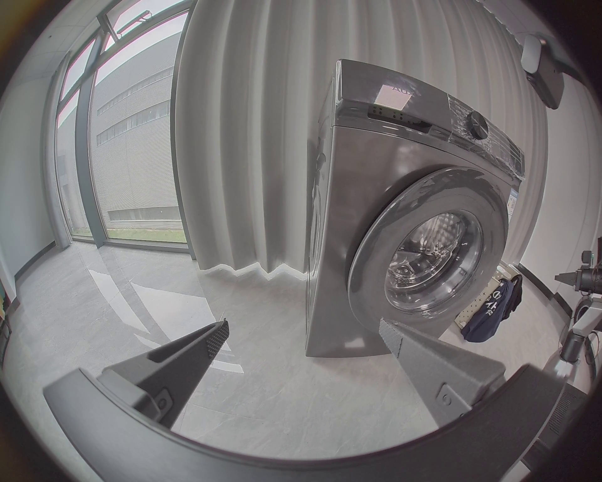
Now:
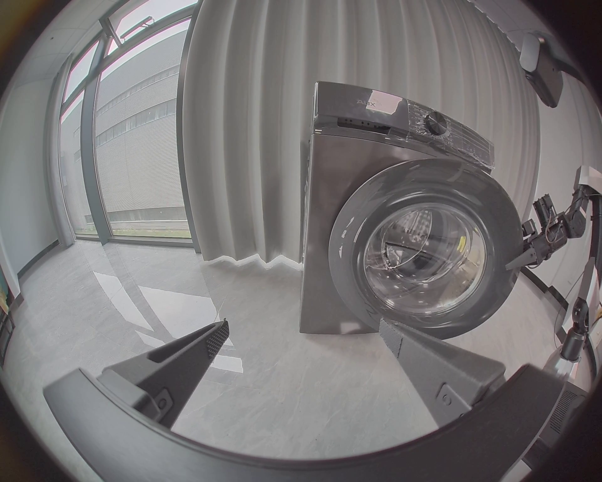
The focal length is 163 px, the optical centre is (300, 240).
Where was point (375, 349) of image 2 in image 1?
[387, 371]
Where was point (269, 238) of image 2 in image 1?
[271, 245]
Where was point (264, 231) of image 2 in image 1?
[266, 239]
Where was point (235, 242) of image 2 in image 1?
[234, 250]
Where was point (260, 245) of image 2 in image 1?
[261, 253]
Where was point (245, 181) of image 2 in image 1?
[244, 183]
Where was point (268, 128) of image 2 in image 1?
[270, 124]
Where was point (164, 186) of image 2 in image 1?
[159, 188]
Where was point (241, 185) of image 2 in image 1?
[240, 188]
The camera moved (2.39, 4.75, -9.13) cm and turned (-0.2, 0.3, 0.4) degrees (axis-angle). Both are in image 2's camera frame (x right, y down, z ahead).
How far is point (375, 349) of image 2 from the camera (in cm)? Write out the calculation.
Same point in image 1: (387, 371)
Lens distortion: too large to triangulate
Estimated depth ≈ 57.7 cm
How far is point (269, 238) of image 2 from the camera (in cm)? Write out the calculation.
Same point in image 1: (271, 245)
Lens distortion: small
With the camera's turn undone = (271, 245) rotated by (0.2, -0.3, -0.4) degrees = (270, 245)
Disparity in y = 245 - 238 = 7 px, too small to triangulate
Estimated depth ≈ 100.5 cm
